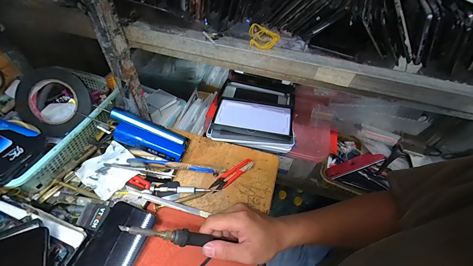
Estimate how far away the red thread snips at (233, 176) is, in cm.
45.3
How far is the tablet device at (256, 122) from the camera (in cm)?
53.7
